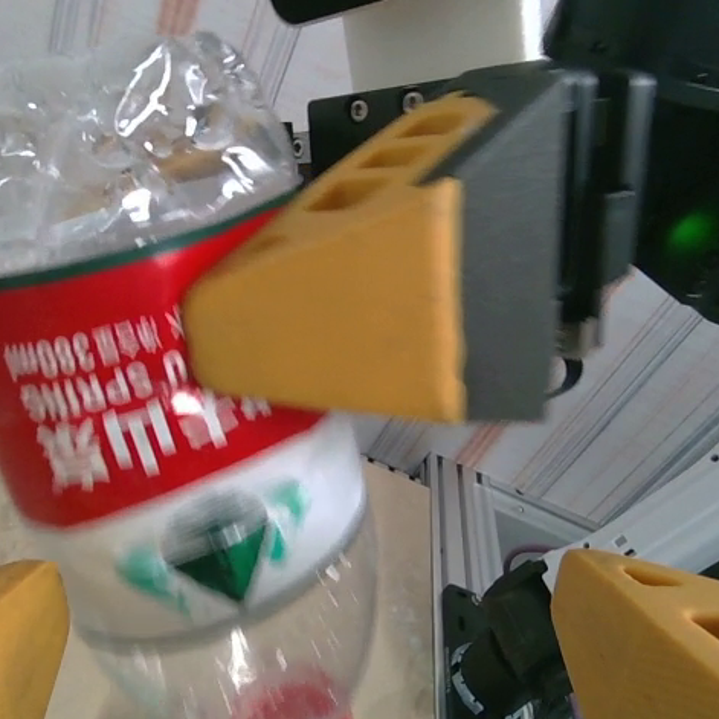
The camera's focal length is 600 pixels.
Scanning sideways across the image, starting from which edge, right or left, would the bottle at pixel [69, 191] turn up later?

right

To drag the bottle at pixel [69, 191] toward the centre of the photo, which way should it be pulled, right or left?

right

